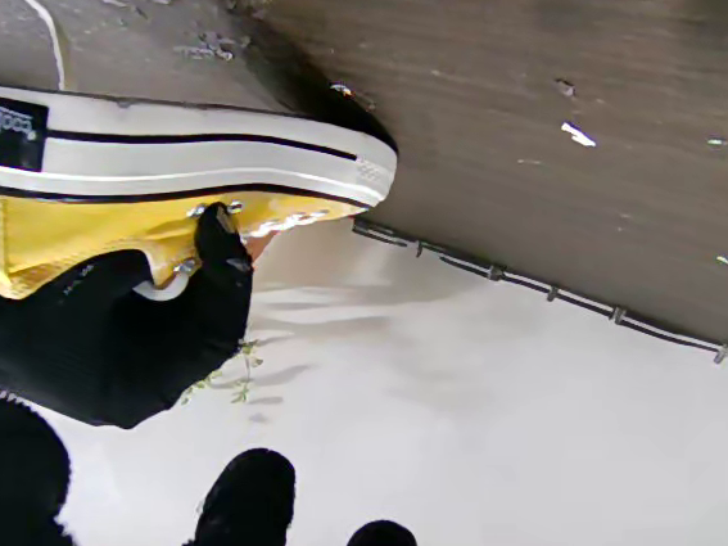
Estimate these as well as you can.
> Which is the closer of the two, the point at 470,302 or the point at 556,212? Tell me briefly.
the point at 556,212
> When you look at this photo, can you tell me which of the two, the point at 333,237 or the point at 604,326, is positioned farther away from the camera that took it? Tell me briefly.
the point at 333,237
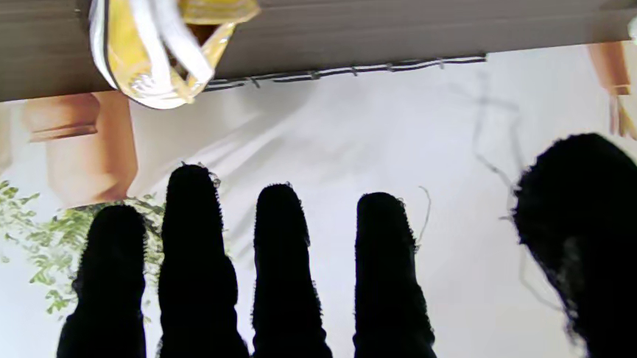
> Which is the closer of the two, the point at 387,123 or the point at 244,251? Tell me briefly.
the point at 244,251
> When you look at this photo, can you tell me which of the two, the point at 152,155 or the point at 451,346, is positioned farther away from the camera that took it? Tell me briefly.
the point at 451,346
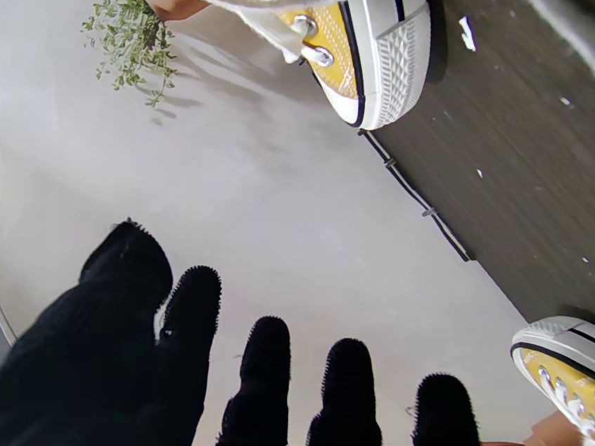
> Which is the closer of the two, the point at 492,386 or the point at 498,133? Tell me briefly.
the point at 498,133
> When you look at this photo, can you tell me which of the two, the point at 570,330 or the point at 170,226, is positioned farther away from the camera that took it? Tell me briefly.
the point at 170,226
